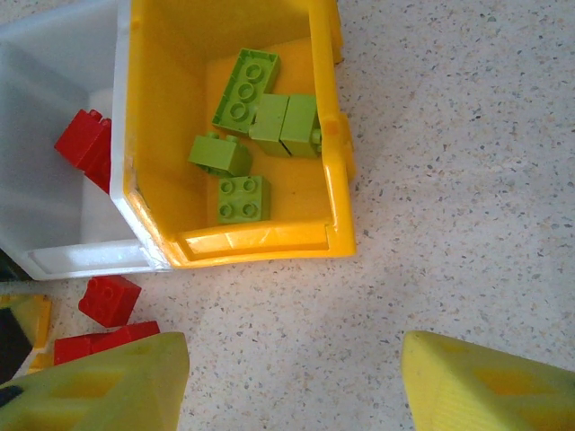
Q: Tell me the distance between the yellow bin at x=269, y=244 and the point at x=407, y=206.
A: 0.092 metres
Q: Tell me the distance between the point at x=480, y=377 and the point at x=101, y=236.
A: 0.292 metres
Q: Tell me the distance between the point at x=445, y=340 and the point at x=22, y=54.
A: 0.321 metres
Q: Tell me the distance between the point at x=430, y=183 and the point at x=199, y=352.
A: 0.195 metres
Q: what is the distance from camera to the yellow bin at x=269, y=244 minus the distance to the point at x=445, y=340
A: 0.125 metres
